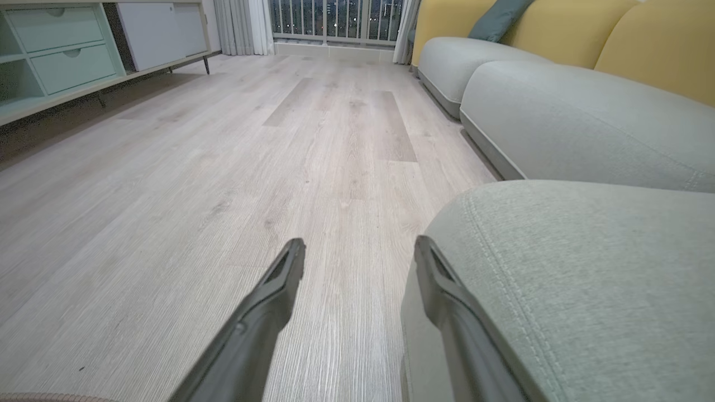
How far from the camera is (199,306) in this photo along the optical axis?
57.1 cm

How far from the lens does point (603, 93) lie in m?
0.759

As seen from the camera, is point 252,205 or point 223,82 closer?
point 252,205

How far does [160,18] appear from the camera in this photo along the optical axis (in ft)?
5.394

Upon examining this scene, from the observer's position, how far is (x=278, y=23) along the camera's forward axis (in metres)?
3.409

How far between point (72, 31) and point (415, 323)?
1.754m

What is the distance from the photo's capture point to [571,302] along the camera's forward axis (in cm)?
19.5

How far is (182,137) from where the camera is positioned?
1.262 metres

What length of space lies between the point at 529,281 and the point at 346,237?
0.577 metres

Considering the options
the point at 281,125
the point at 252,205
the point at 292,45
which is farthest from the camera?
the point at 292,45

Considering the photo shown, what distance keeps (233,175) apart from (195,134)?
1.592 feet

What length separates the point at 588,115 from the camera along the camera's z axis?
67.5cm

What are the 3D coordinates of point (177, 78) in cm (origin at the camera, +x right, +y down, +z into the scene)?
(-143.1, -98.5, 219.2)

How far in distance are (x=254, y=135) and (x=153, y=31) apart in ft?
3.375

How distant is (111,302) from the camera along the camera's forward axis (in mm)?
564

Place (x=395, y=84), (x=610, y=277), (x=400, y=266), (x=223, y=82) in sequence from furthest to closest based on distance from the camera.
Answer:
(x=395, y=84) → (x=223, y=82) → (x=400, y=266) → (x=610, y=277)

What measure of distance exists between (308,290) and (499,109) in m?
0.962

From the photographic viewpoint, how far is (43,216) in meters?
0.768

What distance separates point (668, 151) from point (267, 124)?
1462 millimetres

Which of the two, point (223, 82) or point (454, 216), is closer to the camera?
point (454, 216)

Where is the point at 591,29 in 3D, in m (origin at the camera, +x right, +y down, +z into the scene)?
(1.193, -0.876, 1.361)

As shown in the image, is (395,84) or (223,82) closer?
(223,82)

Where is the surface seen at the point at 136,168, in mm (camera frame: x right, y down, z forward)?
(-811, -120, 1009)
